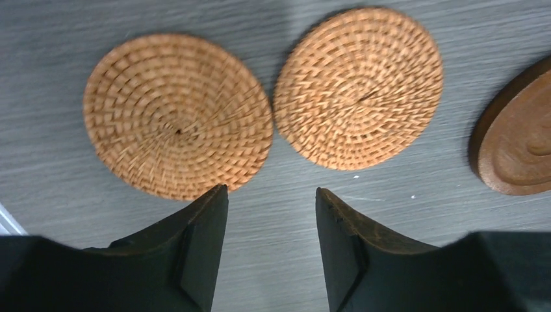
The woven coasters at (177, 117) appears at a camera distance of 161 mm.
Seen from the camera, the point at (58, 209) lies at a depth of 196 mm.
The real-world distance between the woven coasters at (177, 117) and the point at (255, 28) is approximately 65 mm.
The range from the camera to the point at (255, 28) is 143 mm.
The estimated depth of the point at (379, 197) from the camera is 219 mm.
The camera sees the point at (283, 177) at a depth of 199 mm.
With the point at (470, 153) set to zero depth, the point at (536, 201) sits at 40 mm.
